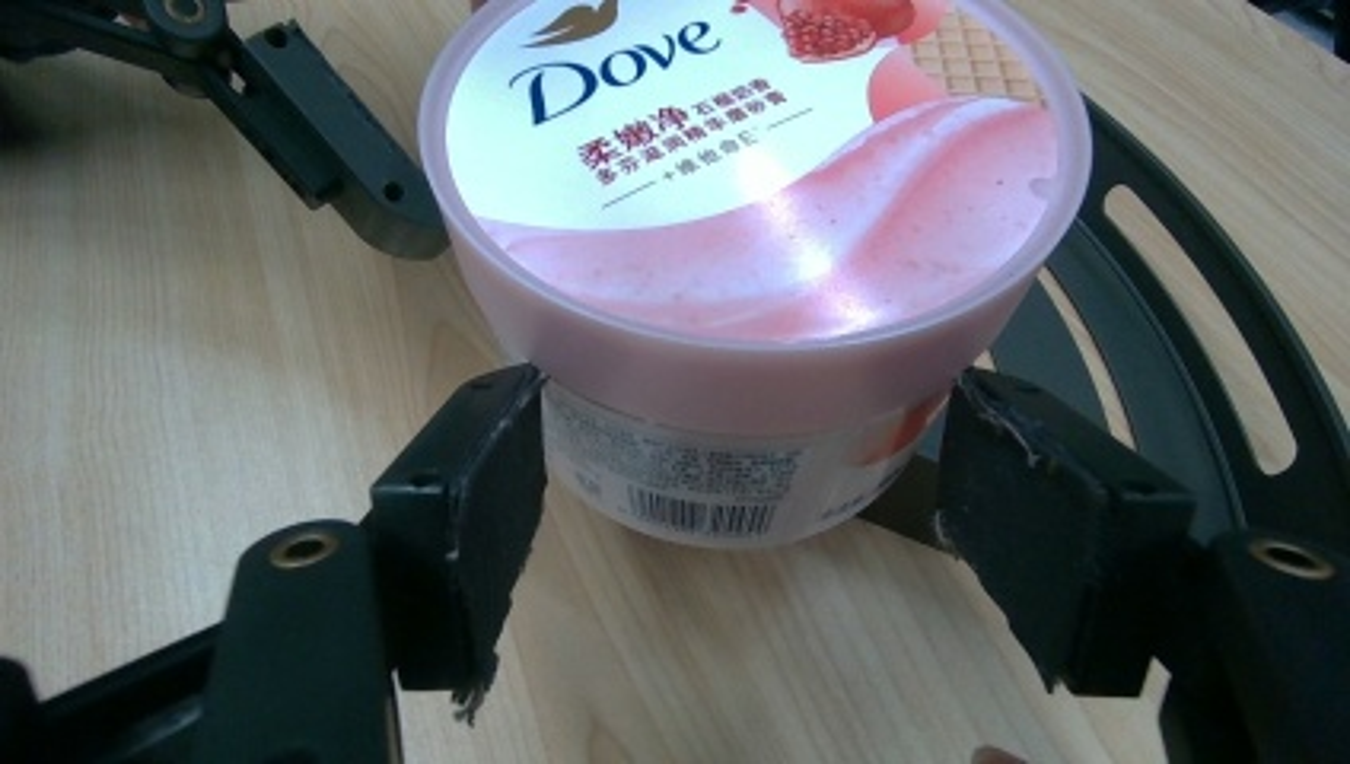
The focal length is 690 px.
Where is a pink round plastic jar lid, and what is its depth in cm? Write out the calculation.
Pixel: (756, 183)
Opposite edges: (447, 218), (1071, 218)
Apparent size = 1071 − 447 = 624 px
Actual size ≈ 6.9 cm
Depth = focal length × actual size ÷ apparent size = 690 × 6.9 ÷ 624 = 7.6 cm
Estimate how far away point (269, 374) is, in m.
0.205
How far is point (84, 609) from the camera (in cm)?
16.6
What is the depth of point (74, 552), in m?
0.173
